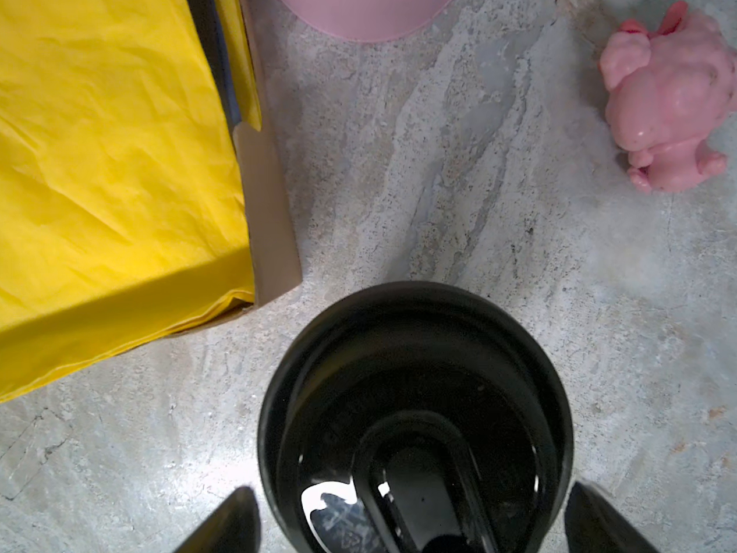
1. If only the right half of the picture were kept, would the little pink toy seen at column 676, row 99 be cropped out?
No
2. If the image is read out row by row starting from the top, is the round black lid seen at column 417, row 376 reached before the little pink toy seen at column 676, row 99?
No
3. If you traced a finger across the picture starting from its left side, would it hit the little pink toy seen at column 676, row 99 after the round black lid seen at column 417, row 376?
Yes
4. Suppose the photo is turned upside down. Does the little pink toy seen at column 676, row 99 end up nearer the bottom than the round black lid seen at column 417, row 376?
Yes
